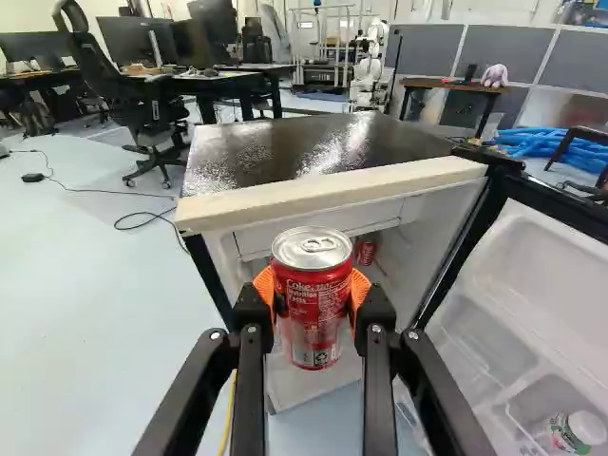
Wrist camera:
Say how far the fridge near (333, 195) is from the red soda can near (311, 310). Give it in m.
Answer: 0.163
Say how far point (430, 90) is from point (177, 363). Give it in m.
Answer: 3.717
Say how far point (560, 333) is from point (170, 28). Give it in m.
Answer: 2.985
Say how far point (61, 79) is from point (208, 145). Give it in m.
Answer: 4.941
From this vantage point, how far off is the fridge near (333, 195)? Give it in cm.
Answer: 27.7
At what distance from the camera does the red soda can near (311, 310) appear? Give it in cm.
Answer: 15.3
